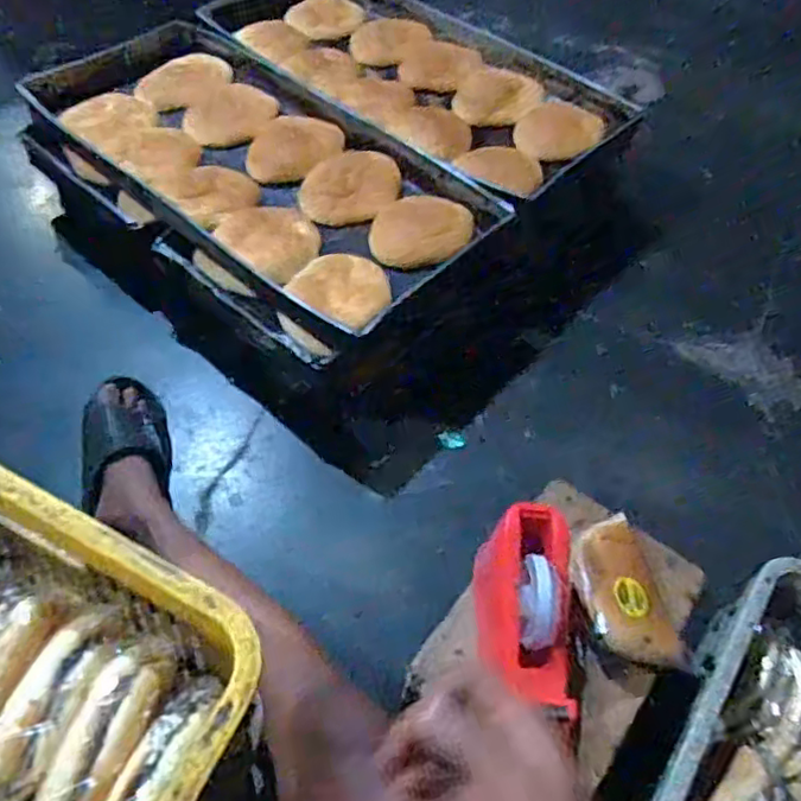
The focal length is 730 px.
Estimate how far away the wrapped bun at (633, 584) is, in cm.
72.2
